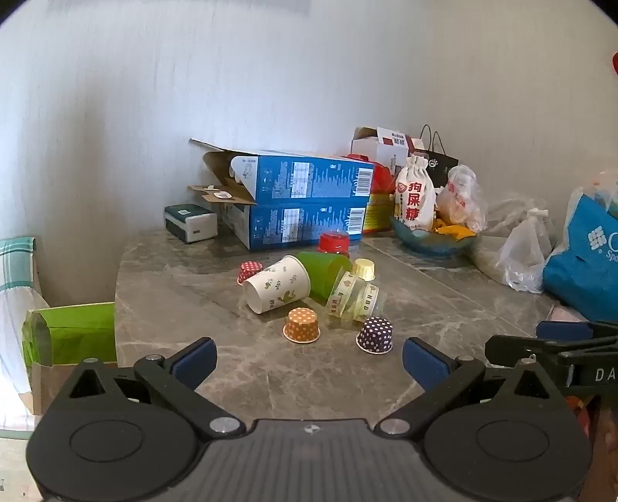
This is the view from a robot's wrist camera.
> A point further along the ray from the purple dotted cup located at (375, 334) past the white leaf-print paper cup located at (277, 283) lies on which side of the white leaf-print paper cup located at (277, 283), left or right?
Left.
> If this photo were rotated 180 degrees, which side would the blue bowl located at (432, 236) be on, left or right?
Left.
> For the green box located at (73, 332) to come late in a sideways sweep across the picture, which side should the sweep start on, left or right?
Right.
> A tight bounding box around the white leaf-print paper cup located at (277, 283) must grow to also include the purple dotted cup located at (375, 334). Which side edge has to be pushed outward, the right or left one?
Right.
